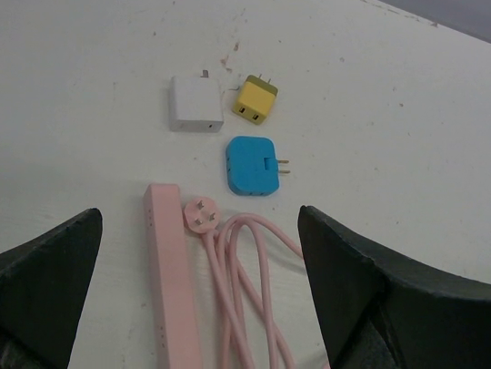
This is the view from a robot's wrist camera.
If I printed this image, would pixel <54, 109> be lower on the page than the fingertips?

No.

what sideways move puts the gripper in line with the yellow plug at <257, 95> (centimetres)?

Should be 5.3 cm right.

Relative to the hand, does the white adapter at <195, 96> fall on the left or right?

My answer: left.

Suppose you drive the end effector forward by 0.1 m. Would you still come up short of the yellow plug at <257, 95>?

yes

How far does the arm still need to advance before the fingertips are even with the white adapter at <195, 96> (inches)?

Still 8.9 in.

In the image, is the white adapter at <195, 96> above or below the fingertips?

In the image, the white adapter at <195, 96> is above the fingertips.

